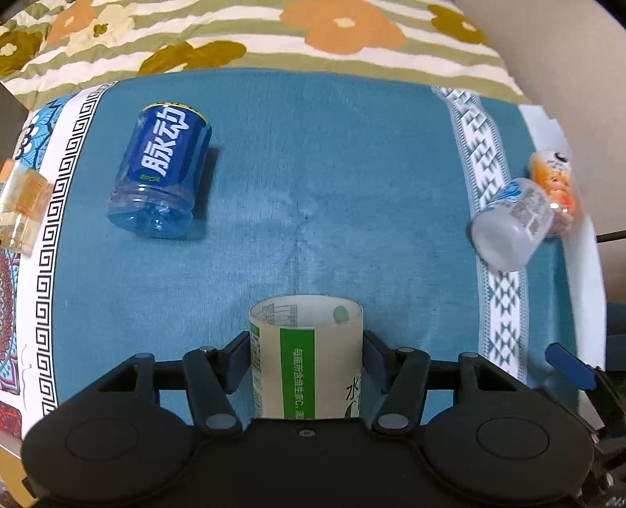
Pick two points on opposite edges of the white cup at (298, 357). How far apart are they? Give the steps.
Actual size ≈ 5.1 cm
Edge pixels: (251, 357), (361, 357)
Size in the image = 361 - 251 = 110 px
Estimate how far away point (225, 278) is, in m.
0.211
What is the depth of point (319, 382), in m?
0.122
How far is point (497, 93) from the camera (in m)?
0.451
